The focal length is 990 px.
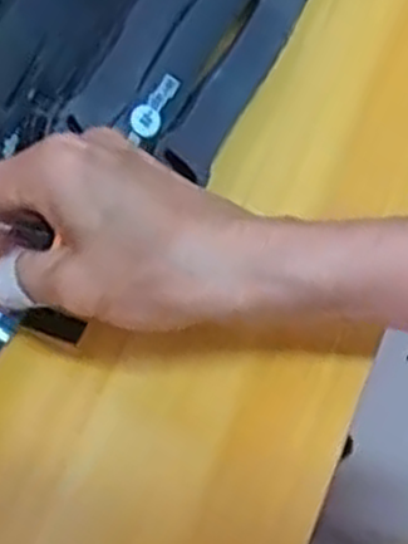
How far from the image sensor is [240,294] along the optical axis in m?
0.323

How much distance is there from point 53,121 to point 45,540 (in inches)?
6.89

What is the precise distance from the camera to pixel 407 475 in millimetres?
832

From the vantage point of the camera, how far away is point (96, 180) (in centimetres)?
33.9

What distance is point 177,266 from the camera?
329 mm

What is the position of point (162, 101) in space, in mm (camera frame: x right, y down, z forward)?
(-17, -72, 414)

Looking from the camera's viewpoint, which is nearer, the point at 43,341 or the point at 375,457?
the point at 43,341

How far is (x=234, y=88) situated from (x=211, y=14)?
36mm

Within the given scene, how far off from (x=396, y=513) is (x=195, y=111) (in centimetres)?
52.4

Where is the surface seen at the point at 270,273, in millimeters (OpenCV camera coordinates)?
(22, 0, 322)

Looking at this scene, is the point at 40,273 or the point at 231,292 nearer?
the point at 231,292

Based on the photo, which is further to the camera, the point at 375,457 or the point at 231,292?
the point at 375,457

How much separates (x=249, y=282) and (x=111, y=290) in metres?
0.048

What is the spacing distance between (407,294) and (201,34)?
0.545ft

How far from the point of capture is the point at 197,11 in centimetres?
43.1

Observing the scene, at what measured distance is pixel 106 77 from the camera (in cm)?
40.0

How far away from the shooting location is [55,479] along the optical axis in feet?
1.421

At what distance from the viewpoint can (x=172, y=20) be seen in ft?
1.386

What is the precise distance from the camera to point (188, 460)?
421 millimetres

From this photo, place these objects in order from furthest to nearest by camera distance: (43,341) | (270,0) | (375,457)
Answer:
(375,457) > (270,0) > (43,341)

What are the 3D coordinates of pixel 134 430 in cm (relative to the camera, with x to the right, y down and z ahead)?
(-2.9, 6.8, 43.2)

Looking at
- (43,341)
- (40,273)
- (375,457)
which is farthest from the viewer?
(375,457)

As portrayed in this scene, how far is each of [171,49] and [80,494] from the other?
193 mm
